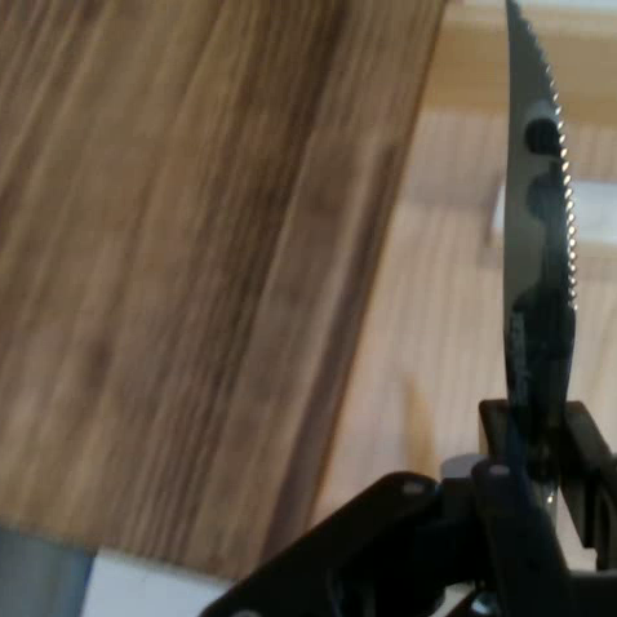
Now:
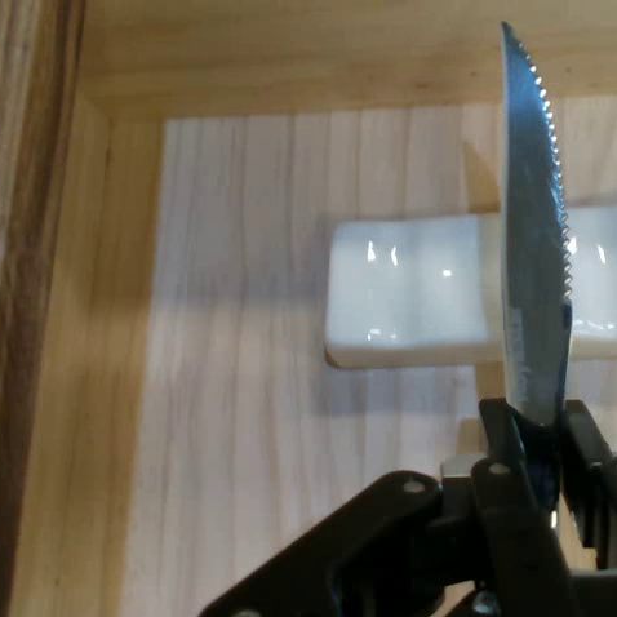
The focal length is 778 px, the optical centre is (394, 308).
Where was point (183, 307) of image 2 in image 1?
[418, 203]
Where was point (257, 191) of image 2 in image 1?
[465, 153]
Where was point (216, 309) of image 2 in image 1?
[434, 207]
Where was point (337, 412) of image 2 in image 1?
[488, 265]
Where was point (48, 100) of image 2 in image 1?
[419, 92]
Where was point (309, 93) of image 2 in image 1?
[503, 107]
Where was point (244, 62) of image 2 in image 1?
[477, 87]
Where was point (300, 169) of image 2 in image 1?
[489, 145]
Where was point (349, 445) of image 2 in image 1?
[491, 281]
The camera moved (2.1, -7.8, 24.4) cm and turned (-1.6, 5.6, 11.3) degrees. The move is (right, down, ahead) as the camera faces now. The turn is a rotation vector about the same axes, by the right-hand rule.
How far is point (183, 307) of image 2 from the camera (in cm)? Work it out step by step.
Same point in image 1: (418, 203)
Lens distortion: small
With the camera's turn undone = (418, 203) rotated by (1.6, -5.6, -11.3) degrees = (319, 185)
Shift in x = 319 − 183 = 136 px
Pixels from centre = 319 − 394 = -75 px
Depth = (focal length × move right − pixels from centre × move ahead) ÷ shift = (778 × 2.1 − (-75) × 24.4) ÷ 136 = (1633.8 − (-1830)) ÷ 136 = 3463.8 ÷ 136 = 25.5 cm
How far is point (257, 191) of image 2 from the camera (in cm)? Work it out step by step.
Same point in image 1: (465, 153)
Lens distortion: small
With the camera's turn undone = (465, 153) rotated by (1.6, -5.6, -11.3) degrees = (355, 127)
Shift in x = 355 − 257 = 98 px
Pixels from centre = 355 − 394 = -39 px
Depth = (focal length × move right − pixels from centre × move ahead) ÷ shift = (778 × 2.1 − (-39) × 24.4) ÷ 98 = (1633.8 − (-951.6)) ÷ 98 = 2585.4 ÷ 98 = 26.4 cm
